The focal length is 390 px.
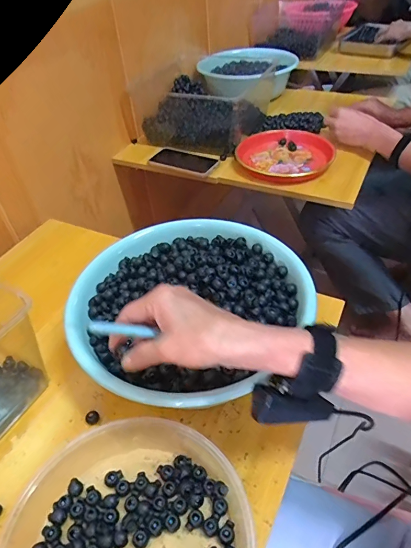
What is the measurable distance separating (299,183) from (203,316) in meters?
0.577

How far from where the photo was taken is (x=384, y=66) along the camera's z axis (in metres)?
1.366

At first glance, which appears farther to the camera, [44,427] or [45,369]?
[45,369]

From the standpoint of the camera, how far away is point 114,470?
420 millimetres

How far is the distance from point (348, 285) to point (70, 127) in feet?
2.592

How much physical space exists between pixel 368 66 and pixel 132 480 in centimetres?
152.5

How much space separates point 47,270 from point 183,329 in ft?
1.424

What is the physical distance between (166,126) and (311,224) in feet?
1.494

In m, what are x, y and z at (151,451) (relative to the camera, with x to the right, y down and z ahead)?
(-0.061, 0.201, 0.439)

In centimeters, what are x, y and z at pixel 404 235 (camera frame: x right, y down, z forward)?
(45.6, -8.9, 88.5)

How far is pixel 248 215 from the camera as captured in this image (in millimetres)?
1134

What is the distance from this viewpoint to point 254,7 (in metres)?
1.361

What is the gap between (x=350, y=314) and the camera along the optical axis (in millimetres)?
1151

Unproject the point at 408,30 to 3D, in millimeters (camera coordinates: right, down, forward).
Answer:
(628, -755, 1199)

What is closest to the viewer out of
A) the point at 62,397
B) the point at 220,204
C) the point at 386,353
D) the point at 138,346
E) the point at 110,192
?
the point at 386,353

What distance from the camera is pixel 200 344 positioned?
1.001 feet

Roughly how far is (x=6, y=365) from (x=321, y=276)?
97.9 centimetres

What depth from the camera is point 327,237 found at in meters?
1.001

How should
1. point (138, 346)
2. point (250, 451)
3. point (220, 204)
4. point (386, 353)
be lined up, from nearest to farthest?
point (386, 353), point (138, 346), point (250, 451), point (220, 204)

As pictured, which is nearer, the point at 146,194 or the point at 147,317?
the point at 147,317

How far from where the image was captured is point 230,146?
3.034 feet

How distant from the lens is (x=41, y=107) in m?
0.768

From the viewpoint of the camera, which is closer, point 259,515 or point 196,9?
point 259,515
